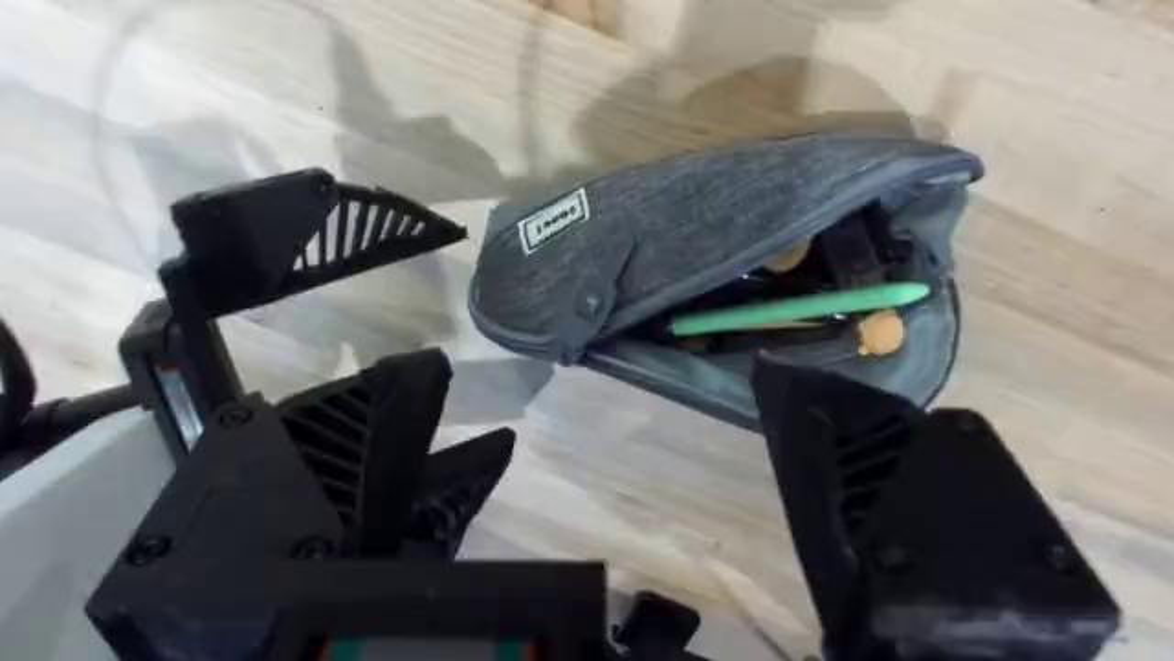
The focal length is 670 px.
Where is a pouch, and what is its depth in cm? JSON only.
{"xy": [600, 257], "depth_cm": 28.3}
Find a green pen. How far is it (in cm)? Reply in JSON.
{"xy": [866, 300], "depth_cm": 29.5}
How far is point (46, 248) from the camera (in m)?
0.40
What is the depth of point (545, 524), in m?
0.45
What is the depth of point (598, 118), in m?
0.33
